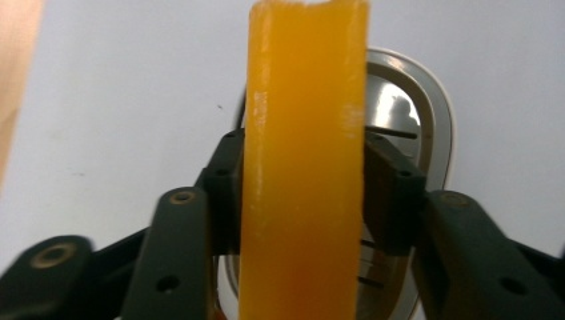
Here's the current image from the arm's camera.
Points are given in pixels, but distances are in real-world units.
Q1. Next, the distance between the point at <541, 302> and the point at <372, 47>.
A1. I'd say 14.0 cm.

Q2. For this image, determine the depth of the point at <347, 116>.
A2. The camera is 7.4 cm from the point at <347, 116>.

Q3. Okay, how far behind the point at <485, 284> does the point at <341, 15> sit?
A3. 2.5 cm behind.

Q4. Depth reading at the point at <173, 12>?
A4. 17.8 cm from the camera.

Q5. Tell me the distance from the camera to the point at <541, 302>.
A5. The depth is 4.7 cm.

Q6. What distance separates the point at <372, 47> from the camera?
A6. Maybe 15.8 cm.

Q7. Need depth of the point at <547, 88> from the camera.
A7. Estimated at 15.0 cm.

